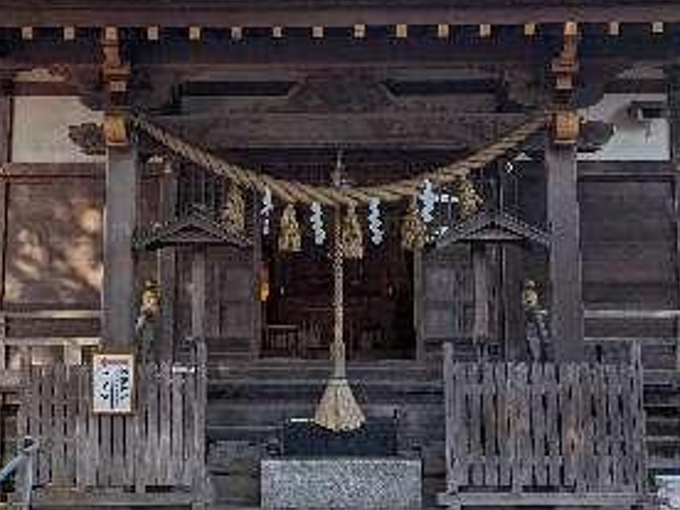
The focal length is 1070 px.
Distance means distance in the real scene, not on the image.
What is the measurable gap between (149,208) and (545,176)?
425cm

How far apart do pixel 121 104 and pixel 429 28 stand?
287 cm

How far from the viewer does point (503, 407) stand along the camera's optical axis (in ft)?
28.5

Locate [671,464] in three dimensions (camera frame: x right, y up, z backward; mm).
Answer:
(3132, -1956, -10377)

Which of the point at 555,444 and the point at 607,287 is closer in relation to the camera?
the point at 555,444

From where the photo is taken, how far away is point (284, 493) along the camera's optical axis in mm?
8974

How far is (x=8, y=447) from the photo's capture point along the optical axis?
10.9m

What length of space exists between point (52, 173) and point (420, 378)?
454cm

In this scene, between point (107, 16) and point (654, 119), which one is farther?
point (654, 119)

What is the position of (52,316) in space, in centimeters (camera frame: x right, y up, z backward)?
(-303, -64, -1135)

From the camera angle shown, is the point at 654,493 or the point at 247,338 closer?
the point at 654,493

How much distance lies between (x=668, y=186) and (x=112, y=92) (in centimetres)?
606

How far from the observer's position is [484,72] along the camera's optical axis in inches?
406

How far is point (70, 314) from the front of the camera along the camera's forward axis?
37.3 ft

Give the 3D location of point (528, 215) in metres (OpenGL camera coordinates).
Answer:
(2.03, 0.44, -11.54)

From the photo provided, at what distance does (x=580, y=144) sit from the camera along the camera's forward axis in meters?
10.2

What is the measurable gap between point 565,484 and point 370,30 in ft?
13.4

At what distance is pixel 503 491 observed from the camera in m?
8.61

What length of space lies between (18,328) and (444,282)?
4647 millimetres

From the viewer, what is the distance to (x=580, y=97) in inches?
384

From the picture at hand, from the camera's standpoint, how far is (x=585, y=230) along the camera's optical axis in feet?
38.1
